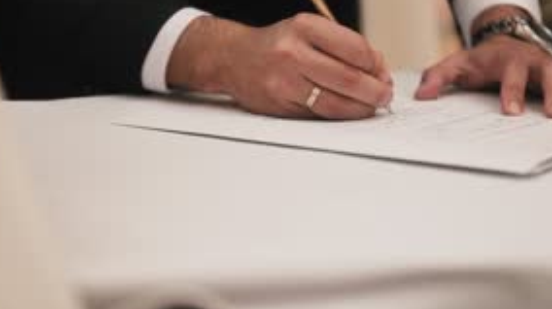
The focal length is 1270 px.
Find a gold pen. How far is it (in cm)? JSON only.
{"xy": [319, 2], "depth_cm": 79.1}
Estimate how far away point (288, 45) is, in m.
0.731
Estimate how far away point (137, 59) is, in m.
0.802
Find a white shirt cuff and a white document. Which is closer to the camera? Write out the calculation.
White shirt cuff: pixel (166, 49), depth: about 79.4 cm
White document: pixel (414, 129), depth: about 69.9 cm
Compare the depths: 69.9 < 79.4
Answer: white document
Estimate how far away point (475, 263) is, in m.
0.505
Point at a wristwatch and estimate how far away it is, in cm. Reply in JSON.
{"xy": [519, 34], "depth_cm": 86.7}
